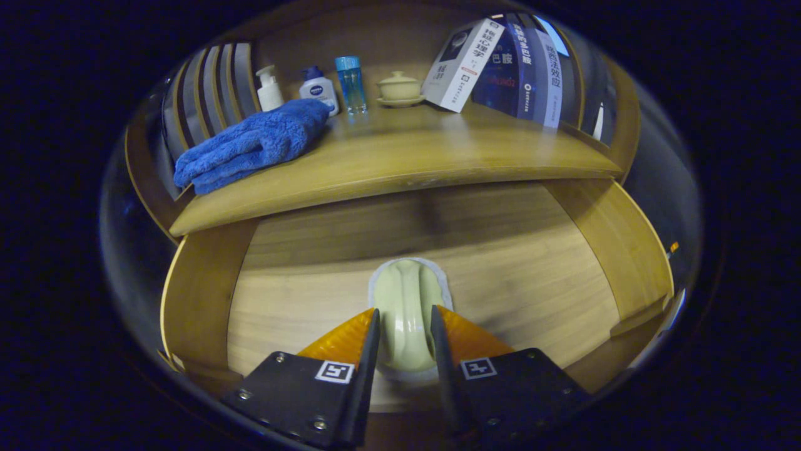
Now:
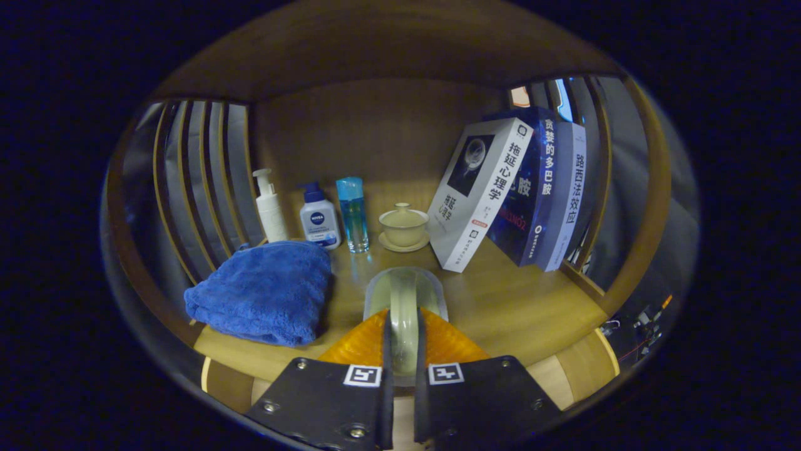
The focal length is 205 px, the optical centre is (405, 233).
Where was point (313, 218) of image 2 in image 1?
[312, 90]
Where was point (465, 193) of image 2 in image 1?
[453, 58]
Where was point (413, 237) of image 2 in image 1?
[409, 92]
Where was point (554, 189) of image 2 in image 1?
[533, 61]
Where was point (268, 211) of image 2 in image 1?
[268, 94]
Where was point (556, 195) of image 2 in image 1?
[536, 64]
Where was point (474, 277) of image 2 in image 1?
[472, 120]
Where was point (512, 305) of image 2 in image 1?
[515, 133]
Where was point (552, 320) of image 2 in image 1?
[561, 150]
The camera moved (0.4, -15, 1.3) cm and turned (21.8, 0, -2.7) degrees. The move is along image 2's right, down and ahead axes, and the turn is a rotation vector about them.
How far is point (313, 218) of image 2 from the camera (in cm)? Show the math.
In image 1: (312, 90)
Lens distortion: too large to triangulate
Depth by eye ≈ 32.2 cm
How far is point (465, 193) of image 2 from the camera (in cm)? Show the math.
In image 1: (453, 58)
Lens distortion: too large to triangulate
Depth by eye ≈ 27.4 cm
